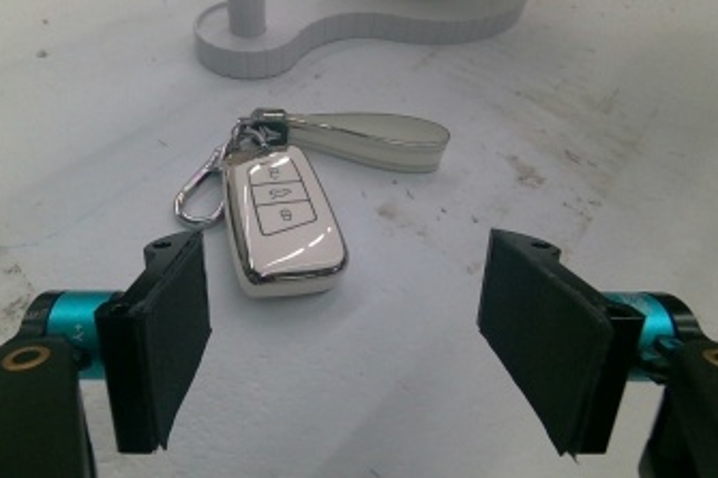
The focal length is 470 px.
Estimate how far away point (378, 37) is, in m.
0.281
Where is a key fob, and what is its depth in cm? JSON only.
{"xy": [290, 254], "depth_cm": 16.4}
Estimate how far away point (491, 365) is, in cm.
16.4
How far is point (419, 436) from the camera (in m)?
0.149
